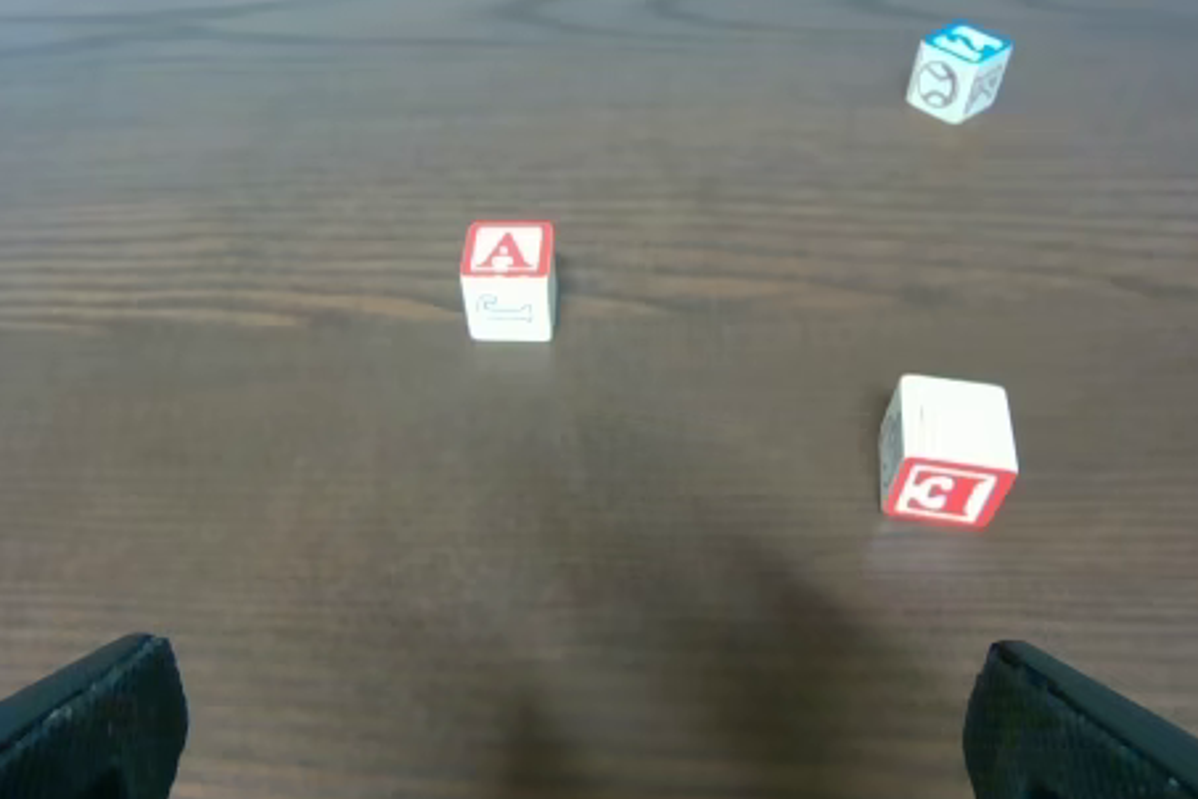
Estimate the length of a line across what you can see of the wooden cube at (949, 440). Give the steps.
Real span: about 4.0 cm
Edge pixels: (940, 521), (957, 382)
Span in the image = sqrt((957 - 940)^2 + (521 - 382)^2) = 140 px
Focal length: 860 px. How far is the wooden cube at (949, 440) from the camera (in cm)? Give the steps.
Distance from the camera = focal length * real span / span in the image = 860 * 4.0 / 140 = 24.6 cm
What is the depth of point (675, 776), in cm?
20.8
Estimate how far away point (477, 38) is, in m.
0.467
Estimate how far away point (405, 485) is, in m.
0.269
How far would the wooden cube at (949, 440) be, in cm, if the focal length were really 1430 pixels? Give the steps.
Distance from the camera = focal length * real span / span in the image = 1430 * 4.0 / 140 = 40.9 cm
